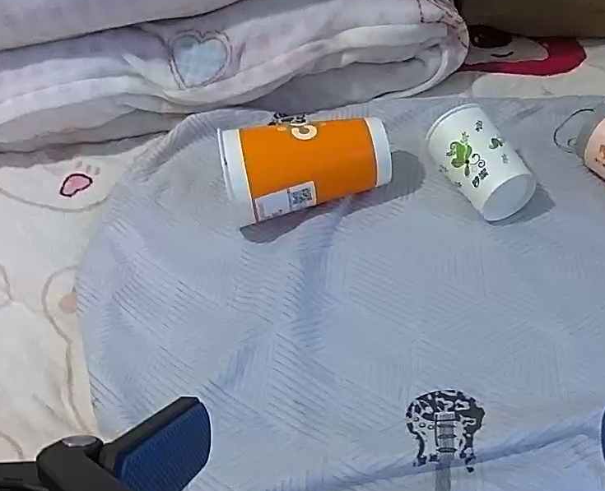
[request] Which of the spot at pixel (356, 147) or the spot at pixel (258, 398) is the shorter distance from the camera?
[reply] Looks like the spot at pixel (258, 398).
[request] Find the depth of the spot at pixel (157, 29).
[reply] It's 0.606 m away.
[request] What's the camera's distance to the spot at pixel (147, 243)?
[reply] Depth: 0.522 m.
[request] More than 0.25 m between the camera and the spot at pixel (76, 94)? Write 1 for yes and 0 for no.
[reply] 1
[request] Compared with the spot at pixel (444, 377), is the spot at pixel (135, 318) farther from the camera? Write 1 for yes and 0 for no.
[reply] 1
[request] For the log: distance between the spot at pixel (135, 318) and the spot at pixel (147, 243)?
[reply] Roughly 0.079 m in a straight line.
